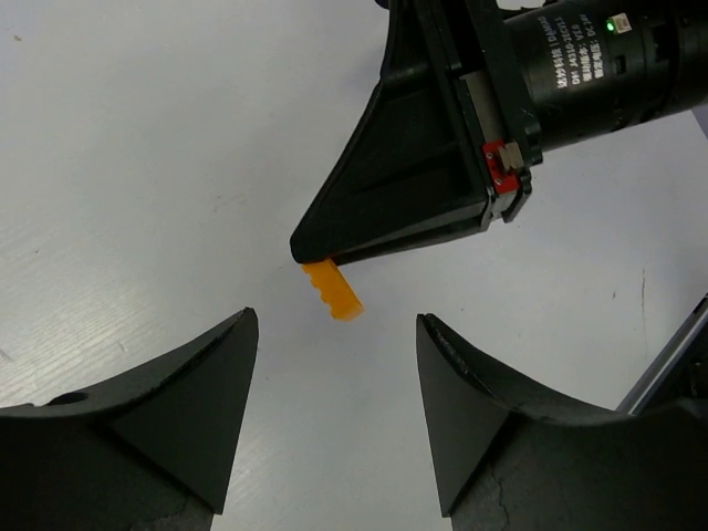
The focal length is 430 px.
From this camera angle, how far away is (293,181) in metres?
0.349

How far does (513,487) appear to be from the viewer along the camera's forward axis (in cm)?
6.2

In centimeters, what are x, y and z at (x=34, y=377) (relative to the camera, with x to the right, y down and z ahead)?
(-20.4, 7.0, 27.5)

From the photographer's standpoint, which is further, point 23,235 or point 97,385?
point 23,235

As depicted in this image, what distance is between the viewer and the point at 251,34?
349 mm

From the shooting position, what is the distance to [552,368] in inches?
16.62

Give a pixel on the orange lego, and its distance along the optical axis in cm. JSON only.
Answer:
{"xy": [333, 290], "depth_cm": 18.7}

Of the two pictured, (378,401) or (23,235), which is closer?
(23,235)

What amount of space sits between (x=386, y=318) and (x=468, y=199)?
0.722ft

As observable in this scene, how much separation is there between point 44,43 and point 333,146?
215 millimetres

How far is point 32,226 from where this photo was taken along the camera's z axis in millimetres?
283

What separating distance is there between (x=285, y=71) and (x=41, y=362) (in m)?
0.279

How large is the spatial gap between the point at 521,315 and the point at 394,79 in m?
0.310

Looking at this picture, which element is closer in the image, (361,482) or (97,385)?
(97,385)

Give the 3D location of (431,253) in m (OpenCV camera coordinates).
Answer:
(0.071, -0.013, 0.387)

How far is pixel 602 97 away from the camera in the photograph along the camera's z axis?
0.522ft

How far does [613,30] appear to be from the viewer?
0.152m

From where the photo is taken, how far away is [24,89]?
0.949 feet
